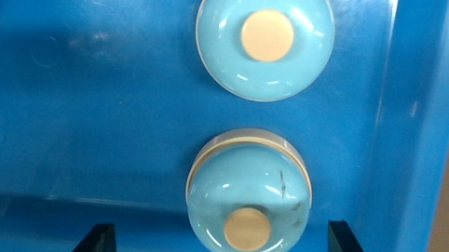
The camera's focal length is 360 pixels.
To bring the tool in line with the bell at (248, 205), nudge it right.
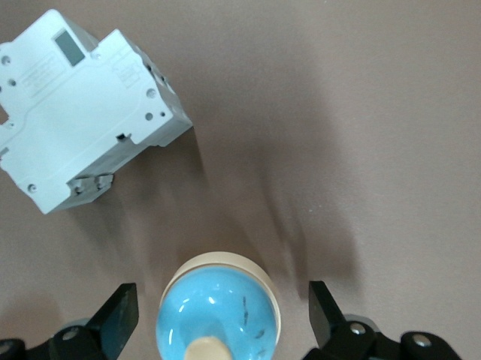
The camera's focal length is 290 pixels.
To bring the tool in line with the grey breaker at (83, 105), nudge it left.
